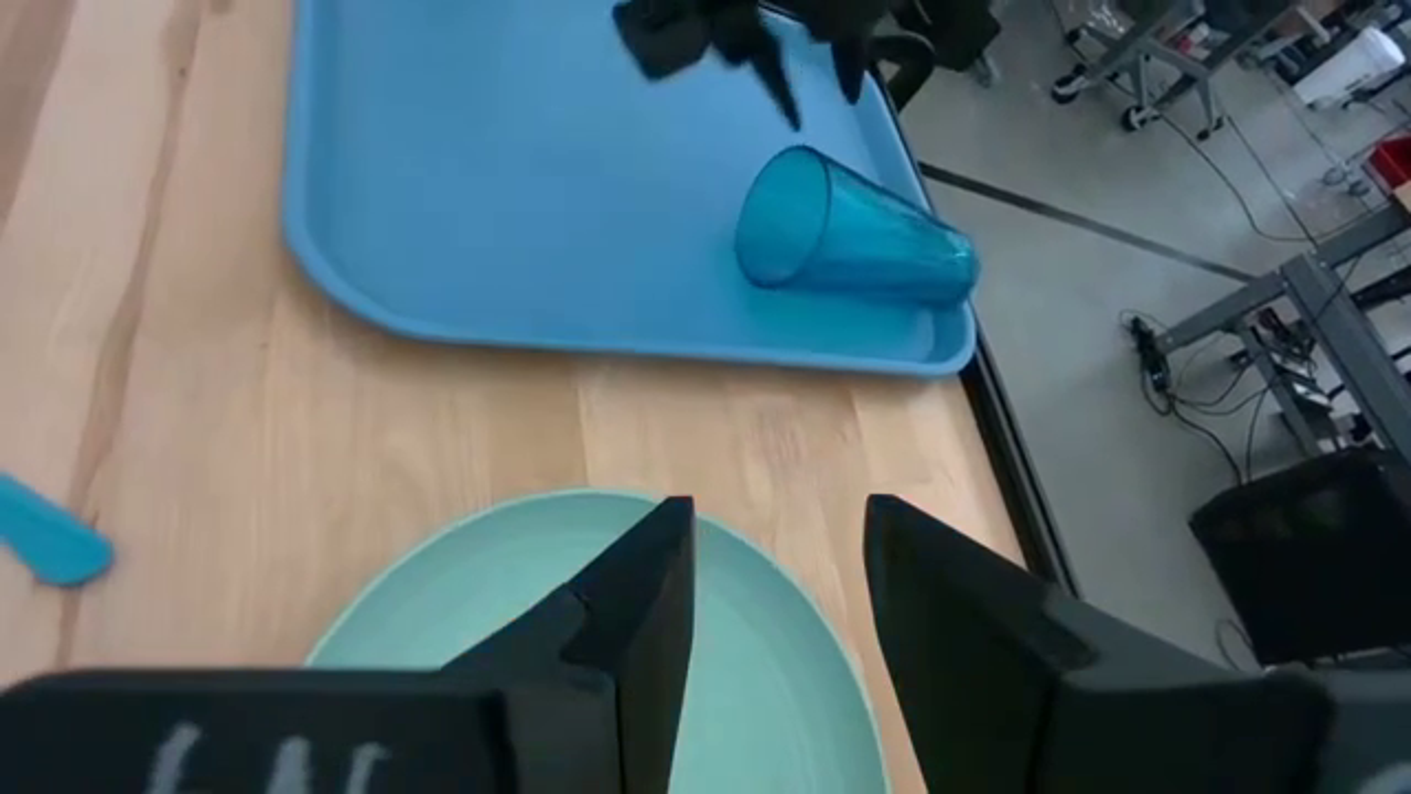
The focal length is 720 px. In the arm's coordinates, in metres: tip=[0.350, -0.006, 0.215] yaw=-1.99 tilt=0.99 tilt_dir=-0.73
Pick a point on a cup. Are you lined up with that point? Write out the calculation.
Cup: at (834, 239)
Spot straight below the gripper: (501, 718)
Error right in the image ≈ 0.147 m
Error up in the image ≈ 0.268 m
Image right, in the arm's axes = (cos(yaw), sin(yaw)) = (cos(-1.99), sin(-1.99)) = (-0.407, -0.913)
Image up, in the arm's axes = (-sin(yaw), cos(yaw)) = (0.913, -0.407)
Move = error right × image right + error up × image up = 0.147 × (-0.407, -0.913) + 0.268 × (0.913, -0.407) = (0.185, -0.243) m
Target = tip + move = (0.350, -0.006) + (0.185, -0.243) = (0.535, -0.249) m
Length of the move = √(0.185² + (-0.243)²) = 0.305 m
Lined up (within 0.02 m)? 0.305 ≥ 0.02, so no
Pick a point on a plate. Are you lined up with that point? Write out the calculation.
Plate: at (777, 713)
Spot straight below the gripper: (501, 718)
Error right in the image ≈ 0.119 m
Error up in the image ≈ 0.009 m
Image right, in the arm's axes = (cos(yaw), sin(yaw)) = (cos(-1.99), sin(-1.99)) = (-0.407, -0.913)
Image up, in the arm's axes = (-sin(yaw), cos(yaw)) = (0.913, -0.407)
Move = error right × image right + error up × image up = 0.119 × (-0.407, -0.913) + 0.009 × (0.913, -0.407) = (-0.040, -0.112) m
Target = tip + move = (0.350, -0.006) + (-0.040, -0.112) = (0.310, -0.118) m
Length of the move = √((-0.040)² + (-0.112)²) = 0.119 m
Lined up (within 0.02 m)? 0.119 ≥ 0.02, so no
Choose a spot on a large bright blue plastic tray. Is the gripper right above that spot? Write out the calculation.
Large bright blue plastic tray: at (516, 184)
Spot straight below the gripper: (501, 718)
Error right in the image ≈ -0.035 m (as if seen from straight overhead; perspective puts the point's pixel right of the landing spot)
Error up in the image ≈ 0.276 m
Image right, in the arm's axes = (cos(yaw), sin(yaw)) = (cos(-1.99), sin(-1.99)) = (-0.407, -0.913)
Image up, in the arm's axes = (-sin(yaw), cos(yaw)) = (0.913, -0.407)
Move = error right × image right + error up × image up = -0.035 × (-0.407, -0.913) + 0.276 × (0.913, -0.407) = (0.266, -0.080) m
Target = tip + move = (0.350, -0.006) + (0.266, -0.080) = (0.616, -0.086) m
Length of the move = √(0.266² + (-0.080)²) = 0.278 m
Lined up (within 0.02 m)? 0.278 ≥ 0.02, so no
